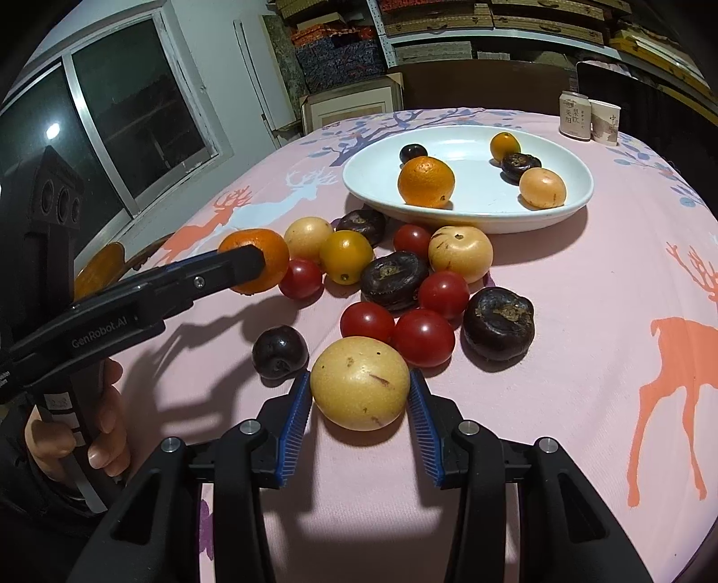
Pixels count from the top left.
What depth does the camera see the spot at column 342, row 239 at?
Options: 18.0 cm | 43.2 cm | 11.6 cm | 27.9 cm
18.0 cm
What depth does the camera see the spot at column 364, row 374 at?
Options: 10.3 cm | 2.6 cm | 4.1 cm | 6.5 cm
10.3 cm
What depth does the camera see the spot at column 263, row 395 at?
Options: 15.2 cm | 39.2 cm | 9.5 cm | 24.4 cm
15.2 cm
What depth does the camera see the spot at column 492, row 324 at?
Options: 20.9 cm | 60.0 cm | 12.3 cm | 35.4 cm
12.3 cm
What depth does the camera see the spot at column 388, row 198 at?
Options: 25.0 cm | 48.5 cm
25.0 cm
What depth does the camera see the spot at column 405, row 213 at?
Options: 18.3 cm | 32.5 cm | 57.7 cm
18.3 cm
